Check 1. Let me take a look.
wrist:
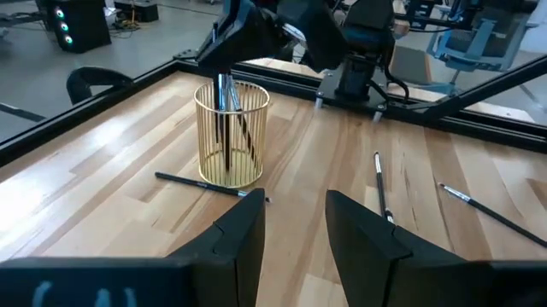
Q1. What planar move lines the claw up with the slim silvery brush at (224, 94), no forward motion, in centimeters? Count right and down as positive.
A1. [-6.4, -1.7]

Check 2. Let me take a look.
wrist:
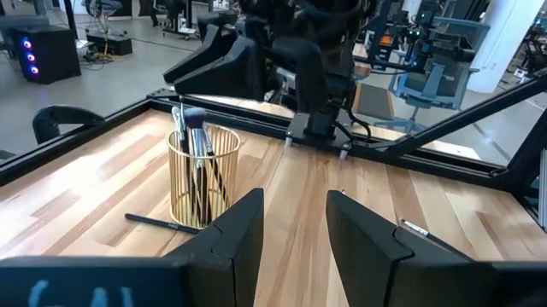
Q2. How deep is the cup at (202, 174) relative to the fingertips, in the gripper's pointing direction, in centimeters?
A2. 17.6

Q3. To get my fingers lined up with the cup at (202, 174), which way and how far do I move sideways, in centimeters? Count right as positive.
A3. -8.8

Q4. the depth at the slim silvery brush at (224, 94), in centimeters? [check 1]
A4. 28.9

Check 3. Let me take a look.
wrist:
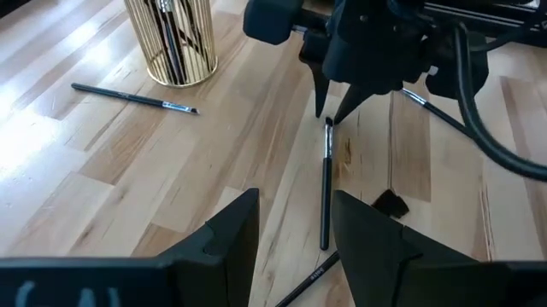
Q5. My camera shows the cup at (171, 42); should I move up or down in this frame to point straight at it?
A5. up

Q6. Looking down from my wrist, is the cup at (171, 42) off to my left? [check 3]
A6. Yes.

